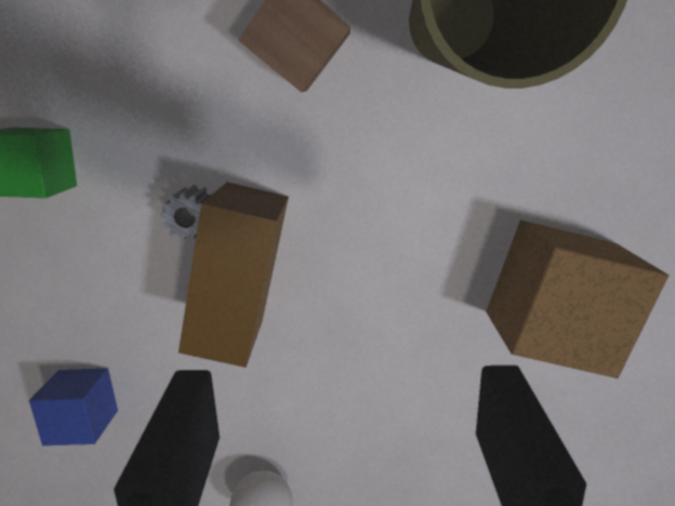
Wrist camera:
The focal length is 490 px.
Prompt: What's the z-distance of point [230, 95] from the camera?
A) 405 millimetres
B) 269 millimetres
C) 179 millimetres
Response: B

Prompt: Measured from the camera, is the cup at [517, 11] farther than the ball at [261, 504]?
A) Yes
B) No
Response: B

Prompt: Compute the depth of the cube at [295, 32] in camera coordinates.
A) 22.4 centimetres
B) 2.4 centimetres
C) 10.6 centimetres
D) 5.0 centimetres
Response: A

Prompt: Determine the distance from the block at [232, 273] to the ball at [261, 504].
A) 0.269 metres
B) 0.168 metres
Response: B

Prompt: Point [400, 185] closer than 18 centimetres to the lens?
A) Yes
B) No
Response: B

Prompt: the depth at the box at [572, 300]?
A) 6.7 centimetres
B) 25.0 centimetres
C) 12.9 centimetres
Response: B

